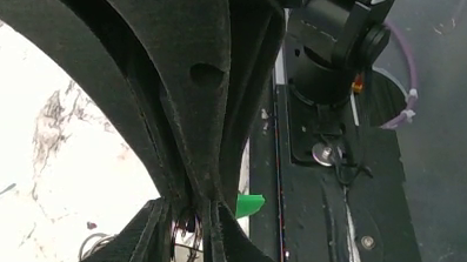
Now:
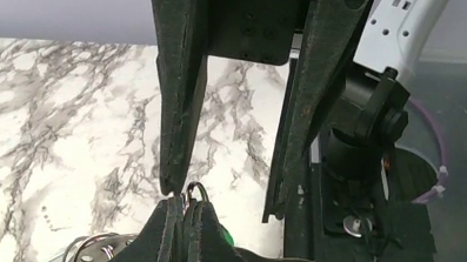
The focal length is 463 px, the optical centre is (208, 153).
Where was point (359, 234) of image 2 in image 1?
[328, 163]
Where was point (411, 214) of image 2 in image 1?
[381, 140]
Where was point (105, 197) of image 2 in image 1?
[46, 125]
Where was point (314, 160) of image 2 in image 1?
[279, 81]
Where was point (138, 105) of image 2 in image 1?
hidden
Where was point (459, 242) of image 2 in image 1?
[427, 169]
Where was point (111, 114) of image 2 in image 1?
hidden
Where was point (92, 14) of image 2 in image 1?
out of view
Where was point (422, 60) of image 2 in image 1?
out of view
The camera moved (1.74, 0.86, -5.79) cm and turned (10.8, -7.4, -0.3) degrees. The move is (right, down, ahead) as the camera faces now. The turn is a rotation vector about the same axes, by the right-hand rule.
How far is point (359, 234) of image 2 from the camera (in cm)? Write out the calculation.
In image 1: (328, 163)
Lens distortion: small
With the camera's turn undone = (328, 163) rotated by (-10.8, 7.4, 0.3) degrees = (398, 255)
Shift in x = 398 - 359 = 39 px
Pixels from centre = 398 - 208 = 190 px
Depth = (focal length · move right - pixels from centre · move ahead) / shift = (463 · 1.74 - 190 · (-5.79)) / 39 = (805.62 - (-1100.1)) / 39 = 1905.72 / 39 = 48.9 cm
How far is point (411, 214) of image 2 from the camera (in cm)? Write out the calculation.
In image 1: (381, 140)
Lens distortion: small
With the camera's turn undone = (381, 140) rotated by (-10.8, 7.4, 0.3) degrees = (456, 231)
Shift in x = 456 - 411 = 45 px
Pixels from centre = 456 - 208 = 248 px
Depth = (focal length · move right - pixels from centre · move ahead) / shift = (463 · 1.74 - 248 · (-5.79)) / 45 = (805.62 - (-1435.92)) / 45 = 2241.54 / 45 = 49.8 cm
